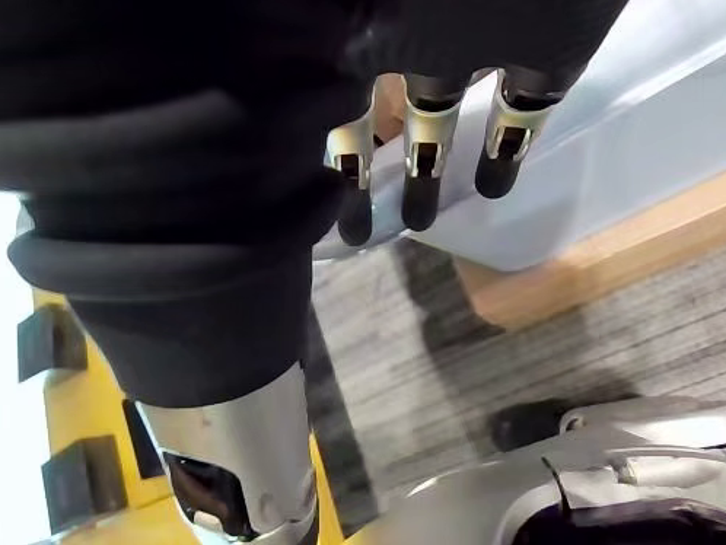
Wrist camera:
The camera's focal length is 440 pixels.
Tell me the distance between the camera and pixel (394, 8).
52 mm
camera to pixel (354, 276) distance pls
777 mm
Which lies at a shorter distance from the camera: pixel (254, 190) or pixel (534, 350)?
pixel (254, 190)
Checking: how far is pixel (465, 69) from my camera right now?
68 mm
Work out how far pixel (228, 424) is from the camera's viewpoint.
64 mm
Estimate the distance between the camera and pixel (423, 455).
656 mm
Please determine how far apart pixel (423, 455) and pixel (394, 8) are.
684 mm
